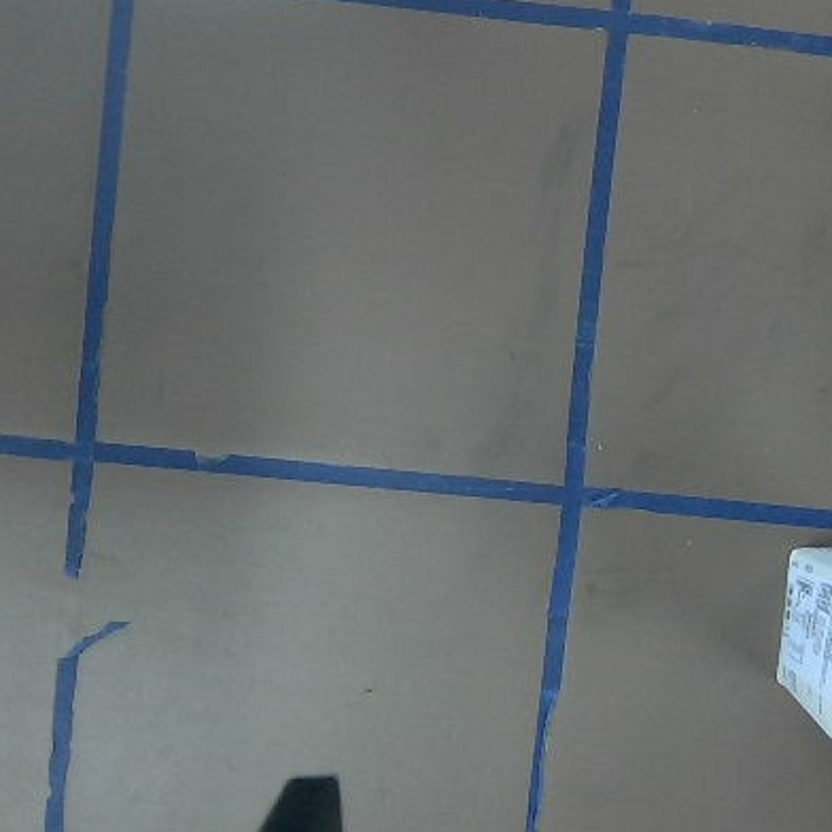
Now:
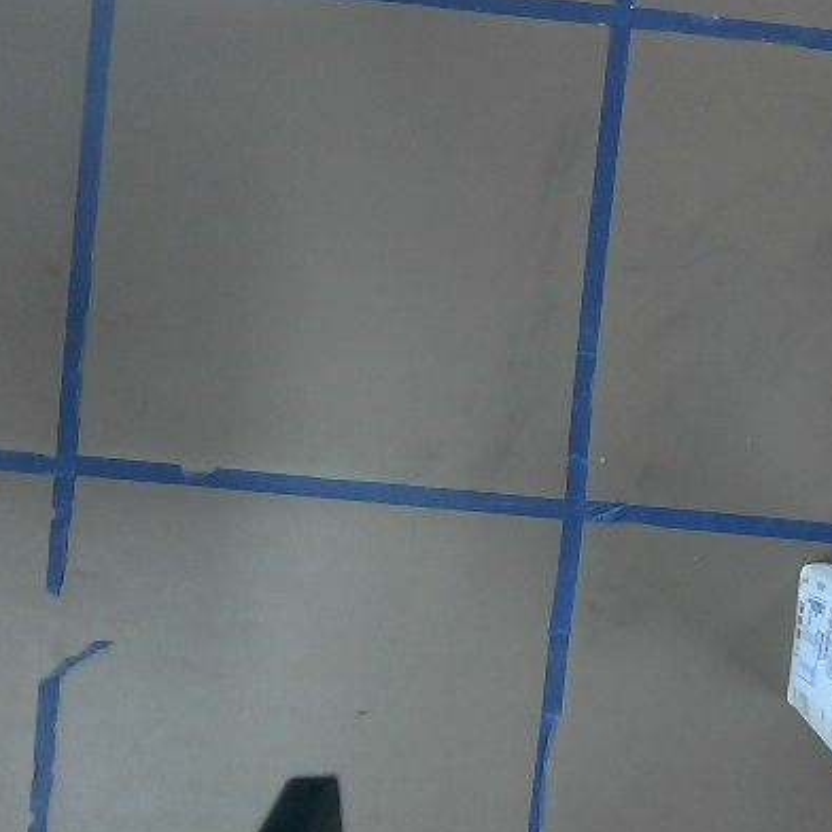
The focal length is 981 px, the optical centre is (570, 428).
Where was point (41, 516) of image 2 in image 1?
[60, 501]
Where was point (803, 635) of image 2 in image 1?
[792, 616]
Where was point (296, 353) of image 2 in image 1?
[305, 344]
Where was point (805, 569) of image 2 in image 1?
[794, 553]
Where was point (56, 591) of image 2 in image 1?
[74, 573]
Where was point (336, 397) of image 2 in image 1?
[344, 387]
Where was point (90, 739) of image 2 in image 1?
[106, 716]
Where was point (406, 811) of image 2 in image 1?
[410, 785]
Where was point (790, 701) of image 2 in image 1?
[779, 679]
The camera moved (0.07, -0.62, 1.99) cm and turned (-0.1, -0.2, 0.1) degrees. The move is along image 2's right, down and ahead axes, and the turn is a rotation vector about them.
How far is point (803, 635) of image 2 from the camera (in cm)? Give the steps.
Match in image 1: (792, 616)
Lens distortion: small
Without the rotation = (792, 616) rotated by (0.1, 0.2, -0.1) degrees = (796, 614)
Disparity in y = 614 - 635 = -21 px
Pixels from centre = 614 - 428 = 186 px
Depth = (focal length × move down - pixels from centre × move ahead) / disparity = (981 × (-0.62) - 186 × 1.99) / (-21) = (-608.22 - 370.14) / (-21) = -978.36 / (-21) = 46.6 cm
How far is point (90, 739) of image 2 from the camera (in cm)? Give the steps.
Match in image 1: (106, 716)
Lens distortion: small
Without the rotation = (106, 716) rotated by (0.1, 0.2, -0.1) degrees = (111, 714)
Disparity in y = 714 - 739 = -25 px
Pixels from centre = 714 - 428 = 286 px
Depth = (focal length × move down - pixels from centre × move ahead) / disparity = (981 × (-0.62) - 286 × 1.99) / (-25) = (-608.22 - 569.14) / (-25) = -1177.36 / (-25) = 47.1 cm
